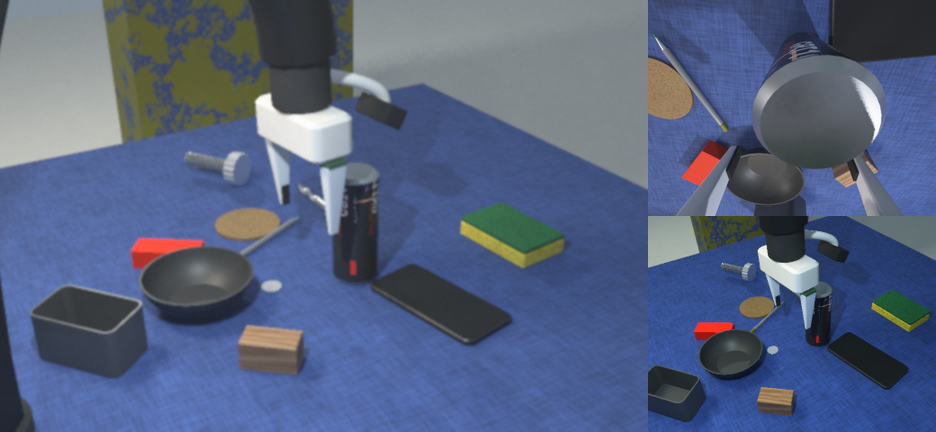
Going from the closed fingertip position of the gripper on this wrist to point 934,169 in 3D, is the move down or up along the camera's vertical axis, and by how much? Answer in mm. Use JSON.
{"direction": "down", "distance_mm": 75}

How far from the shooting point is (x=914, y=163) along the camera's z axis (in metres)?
0.260

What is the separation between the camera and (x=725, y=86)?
19.1 centimetres

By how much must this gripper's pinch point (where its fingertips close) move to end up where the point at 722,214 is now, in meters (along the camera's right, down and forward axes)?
(-0.163, 0.213, 0.226)

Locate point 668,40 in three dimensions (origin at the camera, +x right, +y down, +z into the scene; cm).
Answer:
(-13.6, -7.4, 16.5)

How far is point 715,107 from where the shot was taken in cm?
20.7

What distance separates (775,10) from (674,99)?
16.9cm

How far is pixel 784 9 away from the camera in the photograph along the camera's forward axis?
15.0 centimetres

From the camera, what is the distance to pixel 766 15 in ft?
0.501

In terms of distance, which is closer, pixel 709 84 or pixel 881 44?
pixel 881 44

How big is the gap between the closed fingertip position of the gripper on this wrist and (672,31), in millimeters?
178

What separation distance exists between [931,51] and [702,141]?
32.4 cm

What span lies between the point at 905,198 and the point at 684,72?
453 mm

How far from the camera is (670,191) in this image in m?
0.307

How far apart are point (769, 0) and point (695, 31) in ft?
0.282

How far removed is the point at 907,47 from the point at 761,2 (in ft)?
0.522

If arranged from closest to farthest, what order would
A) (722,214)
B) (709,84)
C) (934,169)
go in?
(709,84) < (934,169) < (722,214)

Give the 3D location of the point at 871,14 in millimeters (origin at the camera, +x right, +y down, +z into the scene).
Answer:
(77, -91, 145)

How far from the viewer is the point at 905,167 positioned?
266 millimetres

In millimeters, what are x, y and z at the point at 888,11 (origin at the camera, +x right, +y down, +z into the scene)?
(93, -92, 144)

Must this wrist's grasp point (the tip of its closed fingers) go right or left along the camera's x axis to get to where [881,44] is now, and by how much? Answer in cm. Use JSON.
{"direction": "right", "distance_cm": 9.4}

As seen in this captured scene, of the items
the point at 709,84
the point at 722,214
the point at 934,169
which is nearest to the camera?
the point at 709,84

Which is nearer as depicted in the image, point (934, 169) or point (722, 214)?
point (934, 169)

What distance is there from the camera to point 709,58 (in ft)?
0.572

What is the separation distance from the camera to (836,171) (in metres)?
0.239

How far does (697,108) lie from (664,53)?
75 mm
